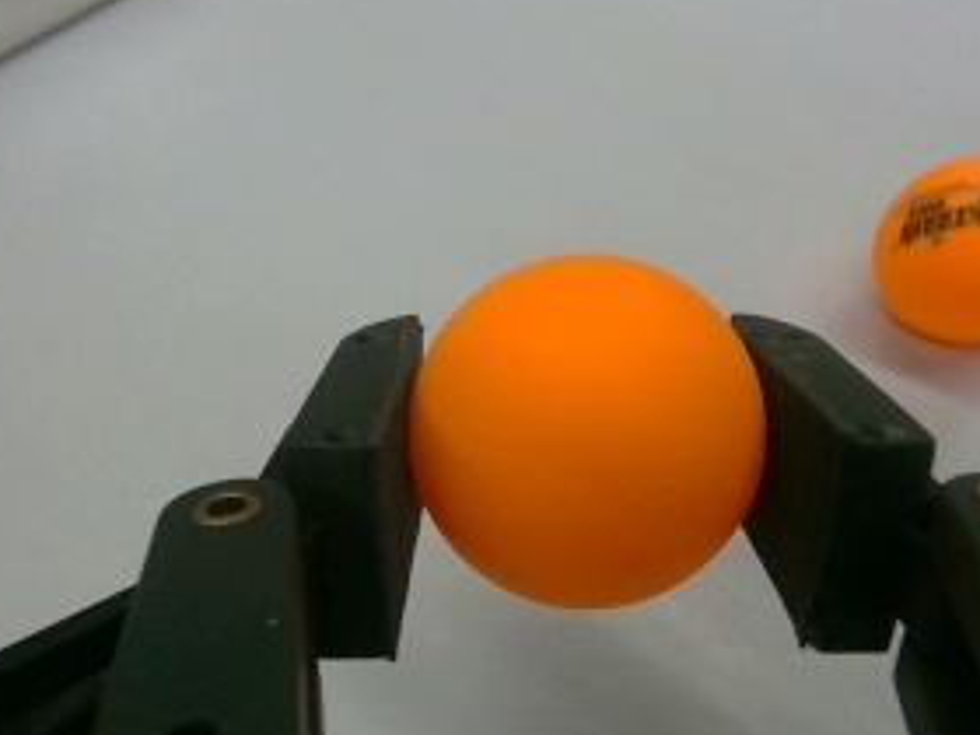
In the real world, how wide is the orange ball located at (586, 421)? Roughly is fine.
4 cm
